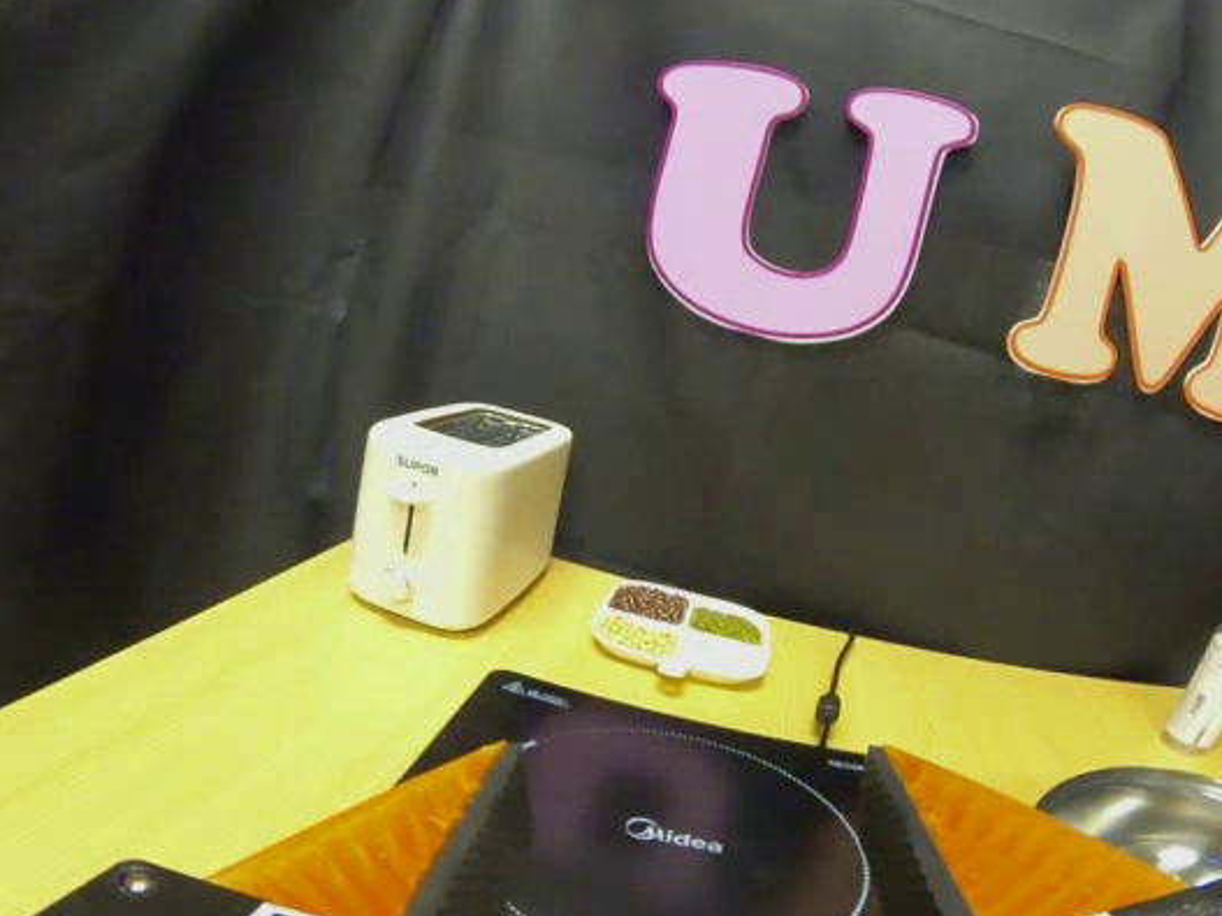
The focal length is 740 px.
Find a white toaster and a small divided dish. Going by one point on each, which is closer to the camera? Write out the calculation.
White toaster: at (460, 462), depth ≈ 51.0 cm
Small divided dish: at (675, 631), depth ≈ 62.2 cm
Compare the depths: 51.0 < 62.2
Answer: white toaster
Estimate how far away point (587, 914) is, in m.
0.239
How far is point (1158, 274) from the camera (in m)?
0.610
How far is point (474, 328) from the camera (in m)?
0.765
